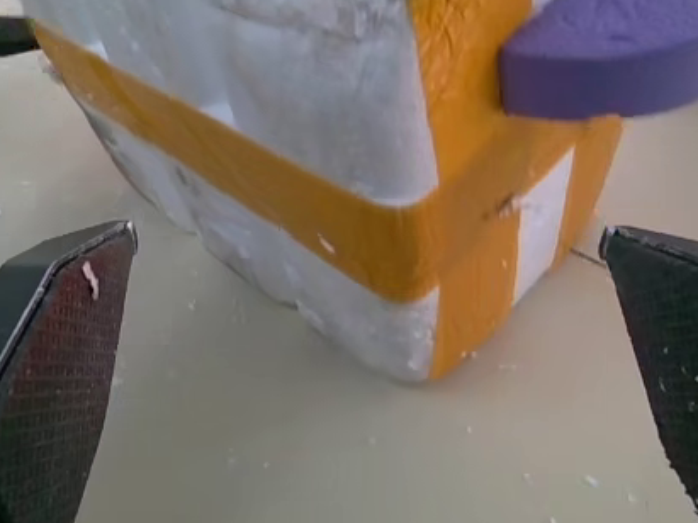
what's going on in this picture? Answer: a white block-like object wrapped in orange bands sits on a pale surface between two dark gripper fingers, with part of a purple piece at the top right.
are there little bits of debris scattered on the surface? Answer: yes, small pale specks are scattered across it.
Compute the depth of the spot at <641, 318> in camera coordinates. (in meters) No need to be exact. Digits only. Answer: 0.10
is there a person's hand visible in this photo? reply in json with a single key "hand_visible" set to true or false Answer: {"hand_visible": false}
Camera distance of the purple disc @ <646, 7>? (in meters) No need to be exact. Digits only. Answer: 0.16
